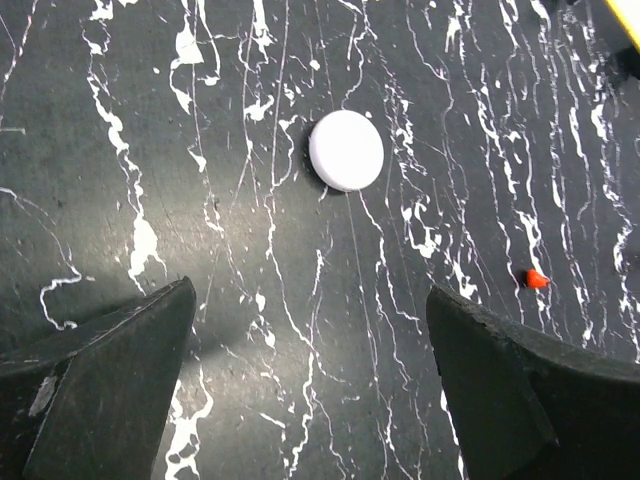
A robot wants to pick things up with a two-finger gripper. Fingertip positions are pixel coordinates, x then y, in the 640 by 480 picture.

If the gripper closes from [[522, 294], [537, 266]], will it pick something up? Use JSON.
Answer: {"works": true}

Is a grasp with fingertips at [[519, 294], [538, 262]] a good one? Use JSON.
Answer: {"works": true}

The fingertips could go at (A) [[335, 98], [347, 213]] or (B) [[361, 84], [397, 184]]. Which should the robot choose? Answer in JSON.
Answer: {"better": "A", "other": "misses"}

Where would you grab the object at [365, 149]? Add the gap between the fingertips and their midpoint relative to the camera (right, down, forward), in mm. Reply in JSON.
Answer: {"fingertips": [[315, 102], [364, 204]], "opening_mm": 71, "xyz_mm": [17, -56, 249]}

